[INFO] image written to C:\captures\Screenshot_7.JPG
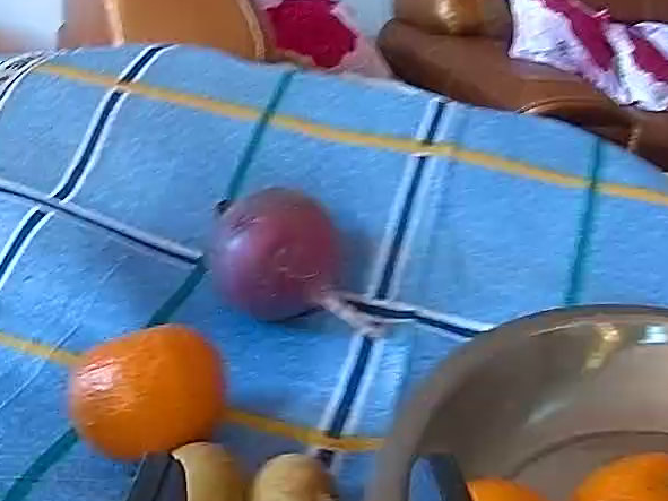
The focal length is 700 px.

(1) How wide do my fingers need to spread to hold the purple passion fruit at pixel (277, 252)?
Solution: 0.050 meters
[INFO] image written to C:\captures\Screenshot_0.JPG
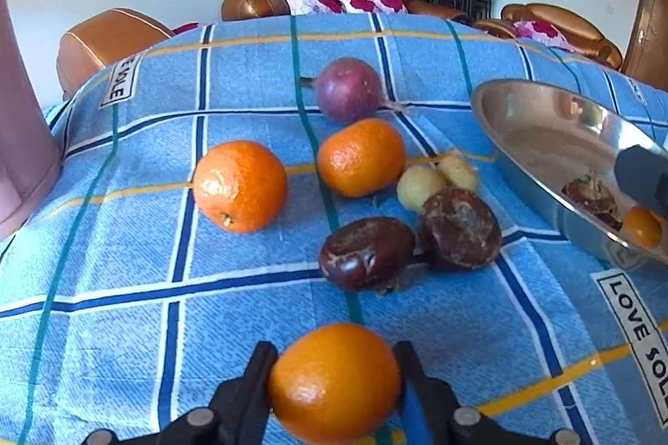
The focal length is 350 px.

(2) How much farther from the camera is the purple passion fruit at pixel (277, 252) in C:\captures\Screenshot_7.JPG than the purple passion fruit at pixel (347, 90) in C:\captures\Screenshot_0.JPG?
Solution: 0.036 meters
